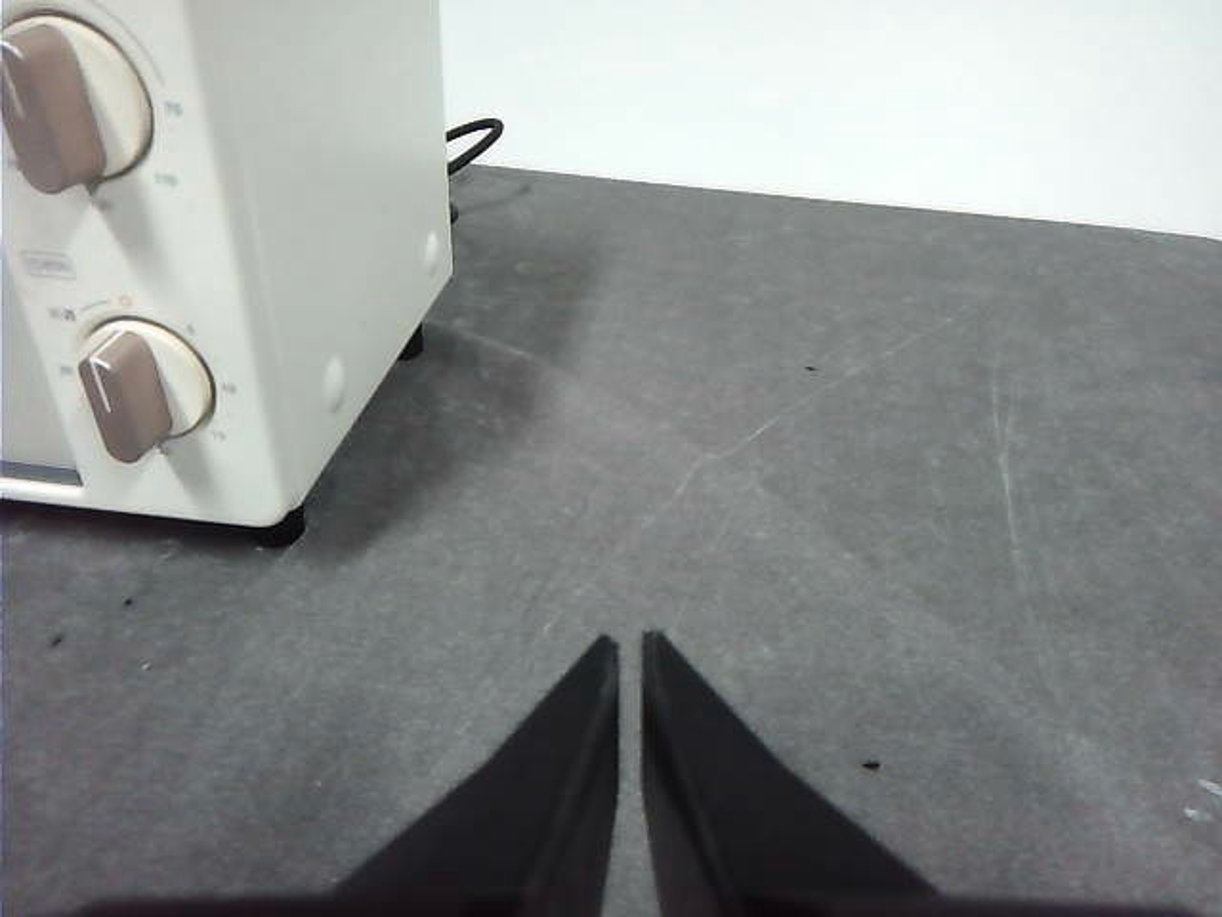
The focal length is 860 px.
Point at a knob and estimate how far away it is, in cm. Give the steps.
Location: (146, 383)
Edges: (109, 322), (172, 436)
Span in the image = sqrt((172 - 109)**2 + (436 - 322)**2) = 130 px
Real span ~ 3.4 cm
Distance from the camera = focal length * real span / span in the image = 860 * 3.4 / 130 = 22.5 cm
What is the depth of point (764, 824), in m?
0.07
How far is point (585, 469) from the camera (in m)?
0.36
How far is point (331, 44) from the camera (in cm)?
25.5
